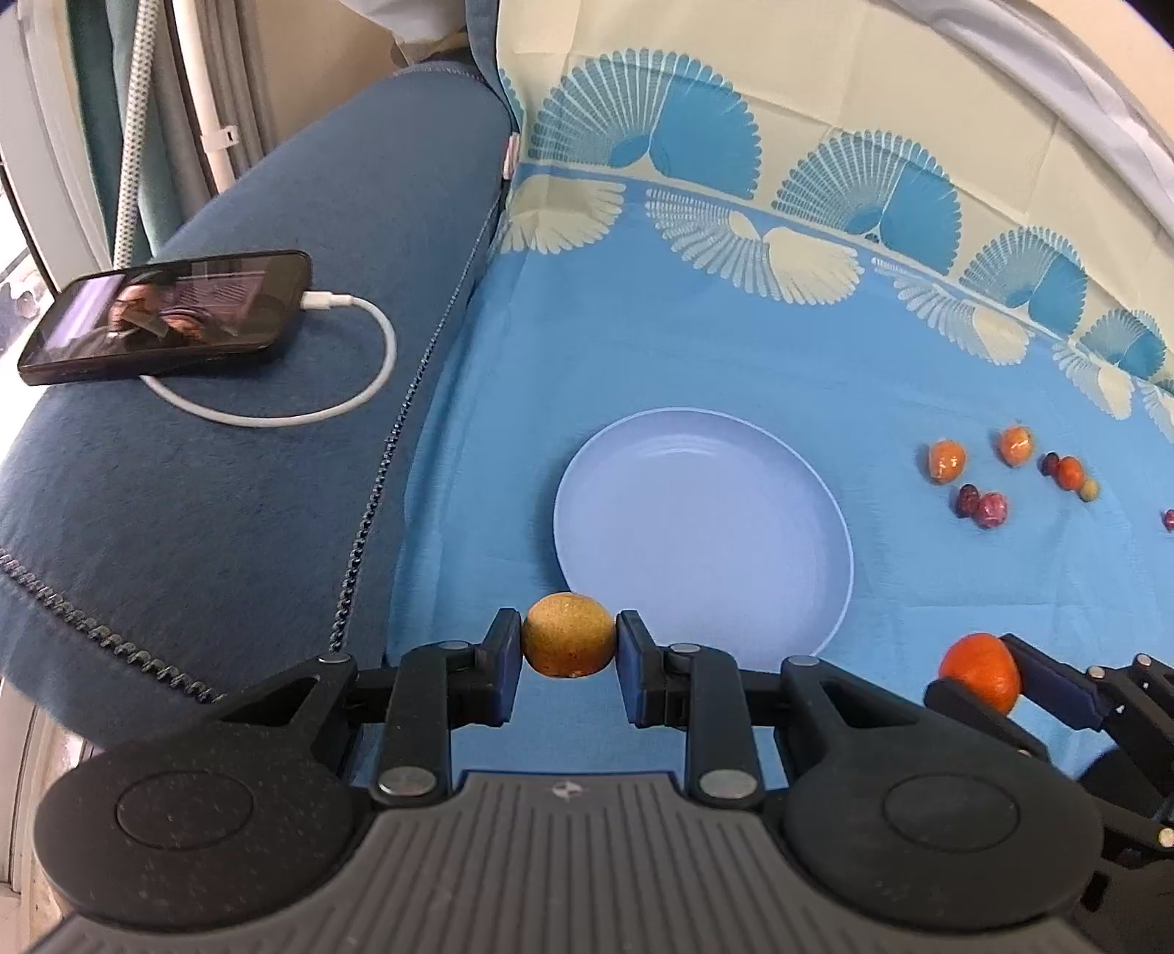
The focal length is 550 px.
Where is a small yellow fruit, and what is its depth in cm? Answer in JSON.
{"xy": [569, 634], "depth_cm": 13.3}
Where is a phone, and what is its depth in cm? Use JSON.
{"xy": [161, 316], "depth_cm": 19.0}
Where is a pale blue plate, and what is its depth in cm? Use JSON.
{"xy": [687, 518], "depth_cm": 35.6}
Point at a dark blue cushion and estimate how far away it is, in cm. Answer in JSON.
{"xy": [185, 538], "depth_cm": 17.1}
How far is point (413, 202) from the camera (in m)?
0.341
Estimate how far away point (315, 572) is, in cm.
23.3
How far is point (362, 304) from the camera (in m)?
0.225
